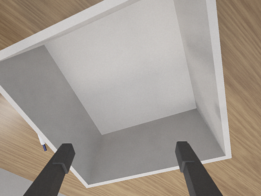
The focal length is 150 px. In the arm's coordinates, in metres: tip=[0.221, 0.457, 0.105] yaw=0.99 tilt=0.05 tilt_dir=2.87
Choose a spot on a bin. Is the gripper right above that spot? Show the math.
Bin: at (124, 86)
Spot straight below the gripper: (129, 90)
Error right in the picture ≈ -0.006 m
Error up in the picture ≈ 0.006 m
Picture right, in the arm's axes = (cos(yaw), sin(yaw)) = (cos(0.99), sin(0.99)) = (0.549, 0.836)
Picture up, in the arm's axes = (-sin(yaw), cos(yaw)) = (-0.836, 0.549)
Move = error right · picture right + error up · picture up = -0.006 · (0.549, 0.836) + 0.006 · (-0.836, 0.549) = (-0.008, -0.002) m
Target = tip + move = (0.221, 0.457) + (-0.008, -0.002) = (0.213, 0.455) m
Distance to move = √((-0.008)² + (-0.002)²) = 0.008 m
Lined up (within 0.02 m)? 0.008 < 0.02, so yes
